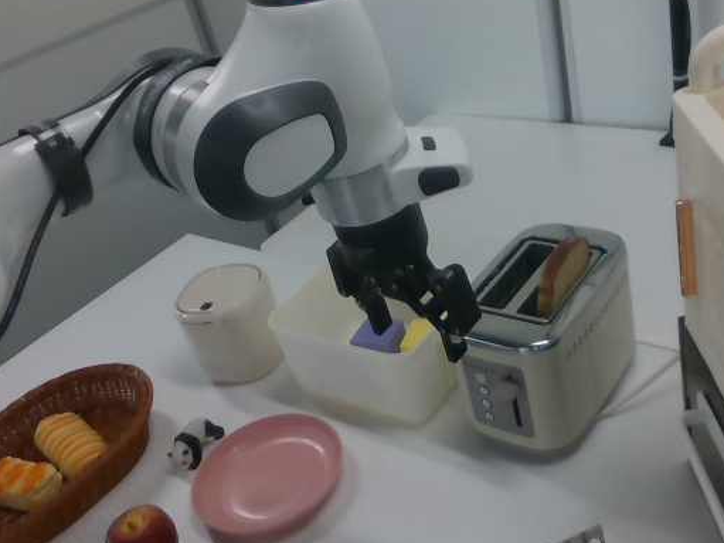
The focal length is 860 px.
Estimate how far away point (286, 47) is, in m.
0.577
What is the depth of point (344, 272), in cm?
79.5
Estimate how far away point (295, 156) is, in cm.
58.3
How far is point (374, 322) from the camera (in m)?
0.821
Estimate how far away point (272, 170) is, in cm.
57.6
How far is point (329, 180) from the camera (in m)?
0.651
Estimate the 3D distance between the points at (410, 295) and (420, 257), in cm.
3.8
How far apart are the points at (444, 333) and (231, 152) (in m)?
0.272
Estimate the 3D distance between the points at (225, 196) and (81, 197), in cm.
12.6
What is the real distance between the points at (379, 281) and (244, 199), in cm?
20.4
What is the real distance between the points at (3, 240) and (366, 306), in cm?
35.2
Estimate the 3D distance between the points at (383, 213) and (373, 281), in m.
0.099
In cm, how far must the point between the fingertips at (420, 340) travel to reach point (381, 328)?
4.4
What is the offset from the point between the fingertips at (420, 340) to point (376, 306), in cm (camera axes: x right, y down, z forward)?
-4.2, -3.2, 0.8
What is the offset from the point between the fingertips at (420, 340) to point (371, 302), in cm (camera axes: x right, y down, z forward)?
-4.5, -3.6, 0.3
